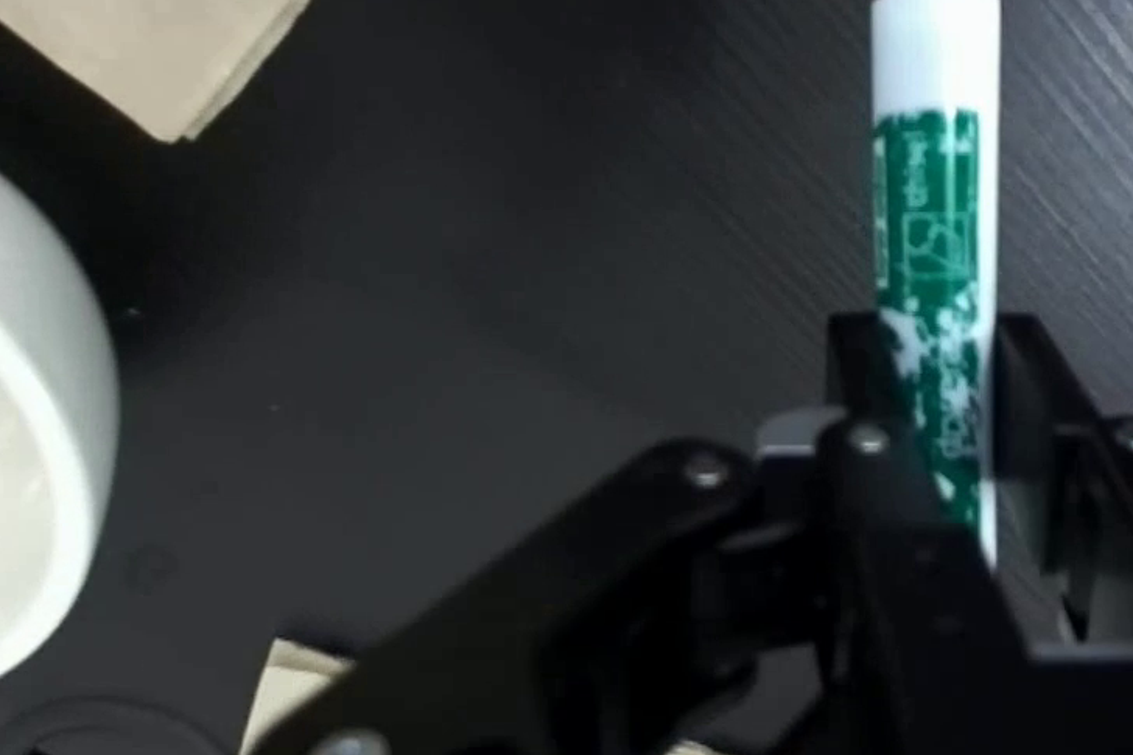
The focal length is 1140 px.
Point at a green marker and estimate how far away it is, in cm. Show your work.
Location: (934, 17)
Edges: (876, 273), (995, 273)
Size in pixels = 995 - 876 = 119 px
True size ≈ 1.7 cm
Depth = focal length · true size / size in pixels = 1140 · 1.7 / 119 = 16.3 cm
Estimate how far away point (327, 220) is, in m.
0.24
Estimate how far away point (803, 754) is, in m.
0.09
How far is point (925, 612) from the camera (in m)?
0.09
